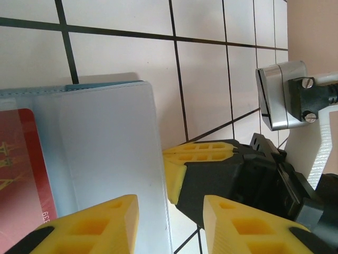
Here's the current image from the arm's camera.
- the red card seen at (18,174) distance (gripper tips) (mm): 73
